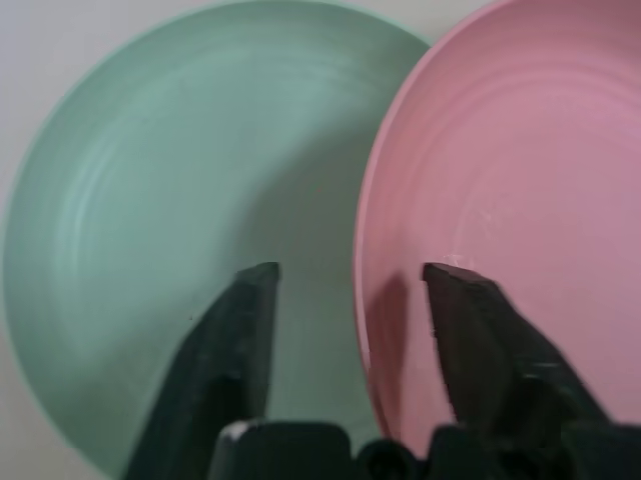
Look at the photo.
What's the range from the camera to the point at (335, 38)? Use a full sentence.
From the lens, the point at (335, 38) is about 15.7 centimetres away.
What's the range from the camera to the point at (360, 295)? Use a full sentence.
From the lens, the point at (360, 295) is about 9.1 centimetres away.
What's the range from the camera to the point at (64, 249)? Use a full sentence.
From the lens, the point at (64, 249) is about 13.7 centimetres away.
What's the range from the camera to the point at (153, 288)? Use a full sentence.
From the lens, the point at (153, 288) is about 13.9 centimetres away.
